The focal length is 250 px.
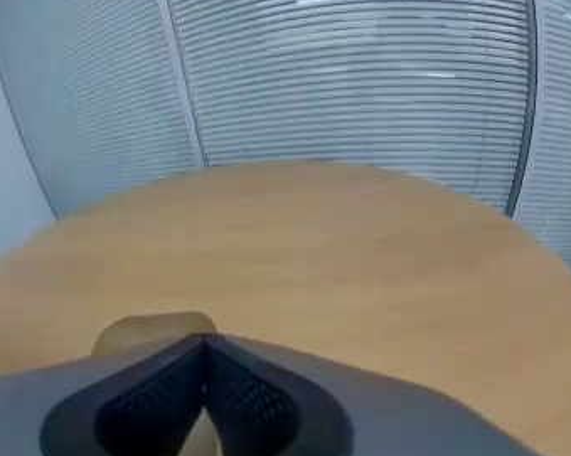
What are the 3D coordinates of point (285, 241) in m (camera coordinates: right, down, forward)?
(0.001, 0.020, 0.386)

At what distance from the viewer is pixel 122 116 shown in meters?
0.782

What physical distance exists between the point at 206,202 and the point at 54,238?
366 millimetres

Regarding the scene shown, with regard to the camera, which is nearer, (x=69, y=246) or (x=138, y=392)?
(x=138, y=392)

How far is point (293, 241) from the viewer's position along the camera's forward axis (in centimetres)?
38.6

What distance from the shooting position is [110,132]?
0.819 metres

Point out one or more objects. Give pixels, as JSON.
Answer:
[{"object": "container", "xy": [149, 332]}]

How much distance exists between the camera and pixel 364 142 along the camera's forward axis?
763 mm

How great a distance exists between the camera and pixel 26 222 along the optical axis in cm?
95.9

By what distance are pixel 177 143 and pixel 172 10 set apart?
45.1cm

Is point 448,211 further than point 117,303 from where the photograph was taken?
Yes

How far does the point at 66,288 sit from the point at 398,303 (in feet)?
1.466

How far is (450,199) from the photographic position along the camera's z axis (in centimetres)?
46.4

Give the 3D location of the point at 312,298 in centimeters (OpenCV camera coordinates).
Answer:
(3.2, 7.9, 28.9)

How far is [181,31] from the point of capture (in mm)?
611

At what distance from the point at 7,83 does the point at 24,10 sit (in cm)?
42.0

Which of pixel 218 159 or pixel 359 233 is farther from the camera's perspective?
pixel 218 159

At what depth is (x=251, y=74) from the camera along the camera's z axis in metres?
0.683
